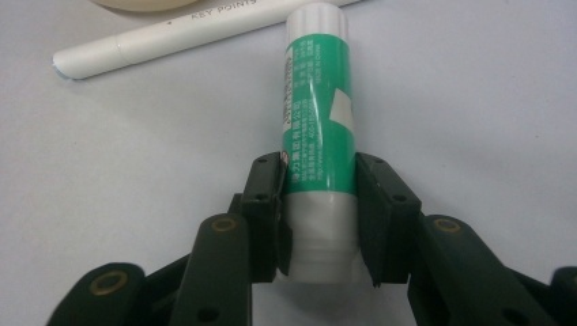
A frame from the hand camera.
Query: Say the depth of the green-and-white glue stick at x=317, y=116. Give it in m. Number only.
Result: 0.087
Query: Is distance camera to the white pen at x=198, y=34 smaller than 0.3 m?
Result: Yes
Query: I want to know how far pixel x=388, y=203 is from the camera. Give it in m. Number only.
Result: 0.073
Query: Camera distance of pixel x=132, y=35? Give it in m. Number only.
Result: 0.123
